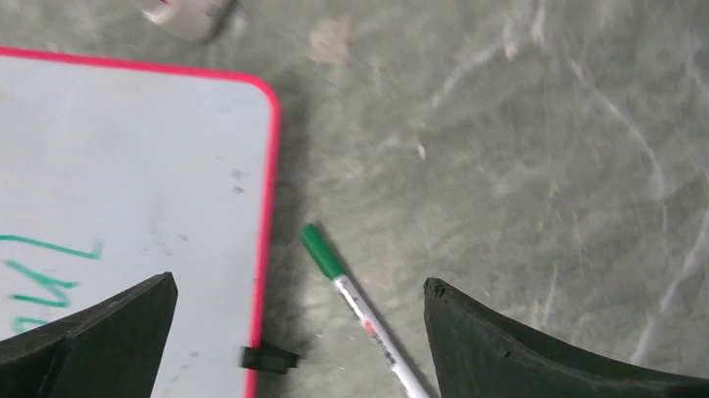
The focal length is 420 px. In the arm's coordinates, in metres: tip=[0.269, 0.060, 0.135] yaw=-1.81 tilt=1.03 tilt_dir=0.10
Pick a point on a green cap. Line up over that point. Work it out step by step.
Green cap: pixel (316, 245)
Where the gripper would land: (406, 276)
Error right in the image ≈ -0.058 m
Error up in the image ≈ 0.019 m
Image right, in the arm's axes = (cos(yaw), sin(yaw)) = (cos(-1.81), sin(-1.81)) = (-0.237, -0.972)
Image up, in the arm's axes = (-sin(yaw), cos(yaw)) = (0.972, -0.237)
Move = error right × image right + error up × image up = -0.058 × (-0.237, -0.972) + 0.019 × (0.972, -0.237) = (0.032, 0.052) m
New position = tip + move = (0.269, 0.060) + (0.032, 0.052) = (0.301, 0.112) m
Distance to move = √(0.032² + 0.052²) = 0.061 m
Lined up before moving (within 0.02 m)? 0.061 ≥ 0.02, so no
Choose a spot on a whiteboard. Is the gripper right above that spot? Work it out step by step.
Whiteboard: pixel (83, 165)
Where the gripper would land: (406, 276)
Error right in the image ≈ -0.181 m
Error up in the image ≈ 0.070 m
Image right, in the arm's axes = (cos(yaw), sin(yaw)) = (cos(-1.81), sin(-1.81)) = (-0.237, -0.972)
Image up, in the arm's axes = (-sin(yaw), cos(yaw)) = (0.972, -0.237)
Move = error right × image right + error up × image up = -0.181 × (-0.237, -0.972) + 0.070 × (0.972, -0.237) = (0.111, 0.159) m
New position = tip + move = (0.269, 0.060) + (0.111, 0.159) = (0.380, 0.219) m
Distance to move = √(0.111² + 0.159²) = 0.194 m
Lined up (within 0.02 m)? 0.194 ≥ 0.02, so no
